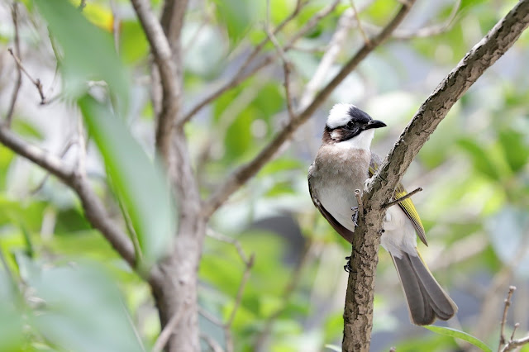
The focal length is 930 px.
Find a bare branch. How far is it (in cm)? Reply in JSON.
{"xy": [18, 68], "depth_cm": 71.0}
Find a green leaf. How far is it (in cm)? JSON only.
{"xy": [133, 180], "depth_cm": 43.5}
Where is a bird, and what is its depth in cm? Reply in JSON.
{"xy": [399, 219], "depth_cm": 80.3}
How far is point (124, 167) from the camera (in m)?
0.436
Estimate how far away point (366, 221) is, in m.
0.607
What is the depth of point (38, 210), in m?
1.027
